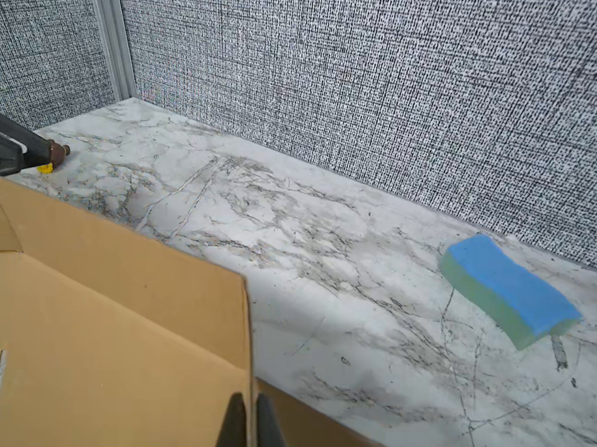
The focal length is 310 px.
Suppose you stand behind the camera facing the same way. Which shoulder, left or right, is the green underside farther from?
left
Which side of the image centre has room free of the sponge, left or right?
left
